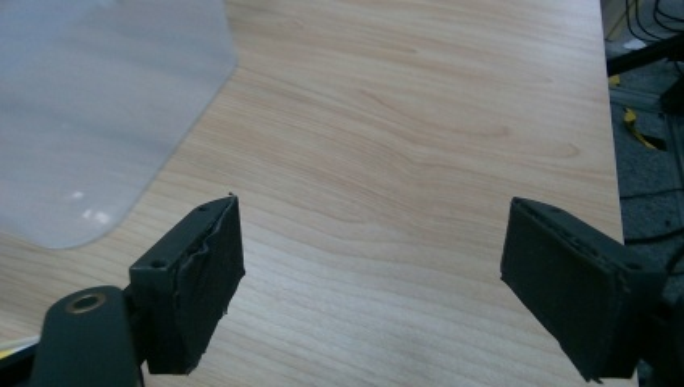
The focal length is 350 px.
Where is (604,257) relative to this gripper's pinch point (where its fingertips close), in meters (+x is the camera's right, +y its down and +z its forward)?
(0.041, 0.006, -0.046)

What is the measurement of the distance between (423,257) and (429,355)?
4.5 centimetres

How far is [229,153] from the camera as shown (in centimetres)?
20.7

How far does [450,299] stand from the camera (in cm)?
16.3

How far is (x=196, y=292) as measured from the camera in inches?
2.82

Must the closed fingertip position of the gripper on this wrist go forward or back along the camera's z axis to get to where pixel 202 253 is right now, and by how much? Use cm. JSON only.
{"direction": "back", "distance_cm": 3.9}

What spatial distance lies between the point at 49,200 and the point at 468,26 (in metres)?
0.31

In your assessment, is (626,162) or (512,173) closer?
(512,173)

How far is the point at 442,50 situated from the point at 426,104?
0.203 feet

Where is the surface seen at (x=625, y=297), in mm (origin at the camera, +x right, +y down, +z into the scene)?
(51, 19, 62)

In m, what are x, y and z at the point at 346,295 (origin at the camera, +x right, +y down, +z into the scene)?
(0.002, 0.048, 0.163)

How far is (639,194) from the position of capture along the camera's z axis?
3.124ft

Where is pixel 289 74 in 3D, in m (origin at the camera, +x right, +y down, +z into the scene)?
(-0.037, -0.083, 0.247)

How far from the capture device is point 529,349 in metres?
0.15

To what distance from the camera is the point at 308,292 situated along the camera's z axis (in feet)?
0.54

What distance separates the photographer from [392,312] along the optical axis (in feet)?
0.52

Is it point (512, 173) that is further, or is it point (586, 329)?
point (512, 173)

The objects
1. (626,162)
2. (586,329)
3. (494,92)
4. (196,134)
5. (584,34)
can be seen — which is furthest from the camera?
(626,162)

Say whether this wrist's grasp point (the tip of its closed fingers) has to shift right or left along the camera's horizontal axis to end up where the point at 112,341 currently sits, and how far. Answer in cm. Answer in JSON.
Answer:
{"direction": "left", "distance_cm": 4.4}

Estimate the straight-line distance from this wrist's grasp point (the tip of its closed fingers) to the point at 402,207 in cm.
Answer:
8.1

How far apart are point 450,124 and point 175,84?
171 mm

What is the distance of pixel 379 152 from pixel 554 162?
104 millimetres

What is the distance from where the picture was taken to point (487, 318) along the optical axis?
15.9 cm

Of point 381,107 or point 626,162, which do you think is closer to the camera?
point 381,107

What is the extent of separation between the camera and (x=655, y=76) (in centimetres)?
120.8

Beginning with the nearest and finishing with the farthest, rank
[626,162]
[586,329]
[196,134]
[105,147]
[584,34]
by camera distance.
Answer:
1. [586,329]
2. [105,147]
3. [196,134]
4. [584,34]
5. [626,162]

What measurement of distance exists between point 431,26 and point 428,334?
238 millimetres
